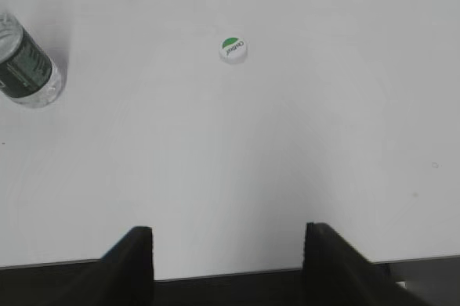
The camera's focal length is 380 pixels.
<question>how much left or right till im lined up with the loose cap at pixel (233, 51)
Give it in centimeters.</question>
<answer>1.1 cm right</answer>
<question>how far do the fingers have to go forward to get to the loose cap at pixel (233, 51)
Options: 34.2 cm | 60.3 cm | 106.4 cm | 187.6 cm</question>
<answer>34.2 cm</answer>
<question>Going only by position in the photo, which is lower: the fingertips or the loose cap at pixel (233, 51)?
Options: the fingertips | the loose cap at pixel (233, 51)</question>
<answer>the fingertips</answer>
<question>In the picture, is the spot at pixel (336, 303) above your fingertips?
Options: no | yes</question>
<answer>no</answer>
